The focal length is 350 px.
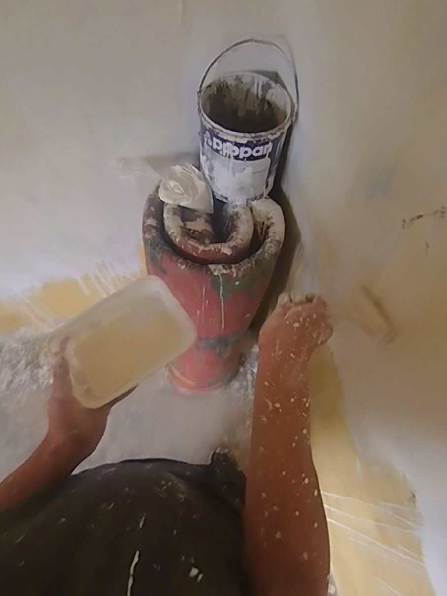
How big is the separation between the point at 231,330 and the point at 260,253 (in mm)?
236

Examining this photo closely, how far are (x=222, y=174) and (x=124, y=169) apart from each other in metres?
0.246

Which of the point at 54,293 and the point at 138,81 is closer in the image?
the point at 138,81

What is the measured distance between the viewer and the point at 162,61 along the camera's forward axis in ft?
2.189

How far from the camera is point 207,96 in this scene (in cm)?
69.8

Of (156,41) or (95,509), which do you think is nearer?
(95,509)

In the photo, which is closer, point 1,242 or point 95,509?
point 95,509

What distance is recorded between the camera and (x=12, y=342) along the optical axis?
1.419 meters

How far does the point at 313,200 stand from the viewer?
0.798m

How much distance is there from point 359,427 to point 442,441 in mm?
167

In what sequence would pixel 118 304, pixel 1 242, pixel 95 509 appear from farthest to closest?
pixel 1 242, pixel 118 304, pixel 95 509

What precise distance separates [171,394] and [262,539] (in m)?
1.033

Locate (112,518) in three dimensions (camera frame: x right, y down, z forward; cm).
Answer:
(-9.6, 19.0, 30.0)

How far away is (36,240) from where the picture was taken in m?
1.059

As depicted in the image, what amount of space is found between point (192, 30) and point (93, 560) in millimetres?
766

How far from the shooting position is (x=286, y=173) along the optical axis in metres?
0.784

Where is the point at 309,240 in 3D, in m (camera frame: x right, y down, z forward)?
(0.195, -0.131, 0.790)

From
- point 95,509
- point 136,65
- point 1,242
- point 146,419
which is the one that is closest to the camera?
point 95,509

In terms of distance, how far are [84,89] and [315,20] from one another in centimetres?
45.7

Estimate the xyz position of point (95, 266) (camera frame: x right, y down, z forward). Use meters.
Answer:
(-0.422, -0.103, 1.151)

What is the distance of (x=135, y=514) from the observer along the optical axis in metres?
0.311

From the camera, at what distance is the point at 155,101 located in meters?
0.721

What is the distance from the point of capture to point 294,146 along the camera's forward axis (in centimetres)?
76.5
